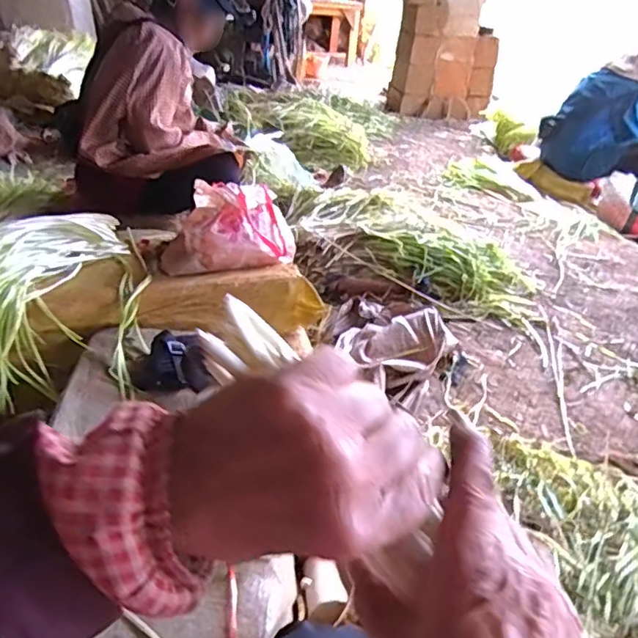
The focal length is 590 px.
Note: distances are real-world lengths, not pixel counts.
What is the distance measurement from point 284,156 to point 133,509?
2027 millimetres

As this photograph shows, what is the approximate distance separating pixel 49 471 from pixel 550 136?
2847 millimetres

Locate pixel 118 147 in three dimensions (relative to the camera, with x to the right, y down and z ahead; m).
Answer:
(-0.513, -0.438, 1.501)

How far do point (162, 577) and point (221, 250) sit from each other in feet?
3.247

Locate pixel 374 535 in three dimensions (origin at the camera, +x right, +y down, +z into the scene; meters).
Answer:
(0.022, 0.086, 0.233)

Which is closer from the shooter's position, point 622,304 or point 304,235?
point 304,235

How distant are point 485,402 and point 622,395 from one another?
1.123ft

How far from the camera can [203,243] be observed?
3.896 ft

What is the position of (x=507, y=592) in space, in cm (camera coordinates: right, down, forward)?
(7.5, 10.9, 23.3)

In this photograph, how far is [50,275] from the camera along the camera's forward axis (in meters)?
1.103

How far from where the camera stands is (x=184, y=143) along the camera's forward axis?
5.080 ft

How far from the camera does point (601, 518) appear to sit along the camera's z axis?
0.992 metres

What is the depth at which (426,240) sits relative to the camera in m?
1.687

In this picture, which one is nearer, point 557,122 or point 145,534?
point 145,534

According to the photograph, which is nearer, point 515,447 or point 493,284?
point 515,447

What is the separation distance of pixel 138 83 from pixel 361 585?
144.2 cm

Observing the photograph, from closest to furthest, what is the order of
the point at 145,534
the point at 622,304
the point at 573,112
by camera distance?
the point at 145,534 → the point at 622,304 → the point at 573,112

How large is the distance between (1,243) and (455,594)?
41.83 inches

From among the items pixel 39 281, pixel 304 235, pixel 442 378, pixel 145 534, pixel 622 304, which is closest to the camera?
pixel 145 534

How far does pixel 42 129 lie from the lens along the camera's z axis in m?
2.552

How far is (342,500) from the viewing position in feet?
0.721

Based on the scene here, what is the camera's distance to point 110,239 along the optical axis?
4.145 feet

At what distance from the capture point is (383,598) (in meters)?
0.264
